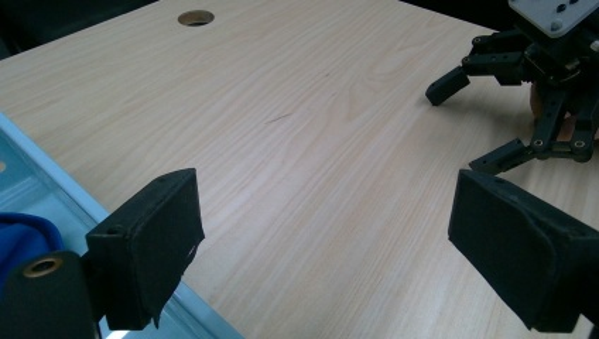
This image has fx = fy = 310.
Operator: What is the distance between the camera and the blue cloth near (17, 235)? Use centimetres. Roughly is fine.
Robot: Roughly 17 cm.
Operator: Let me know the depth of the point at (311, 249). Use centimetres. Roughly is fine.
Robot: The point at (311, 249) sits about 22 cm away.
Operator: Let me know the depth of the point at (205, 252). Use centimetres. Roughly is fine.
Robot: I'd estimate 21 cm.
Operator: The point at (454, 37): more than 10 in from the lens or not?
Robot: yes
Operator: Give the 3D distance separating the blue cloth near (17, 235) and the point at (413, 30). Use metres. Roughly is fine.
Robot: Around 0.47 m.
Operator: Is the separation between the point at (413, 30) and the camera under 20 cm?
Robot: no
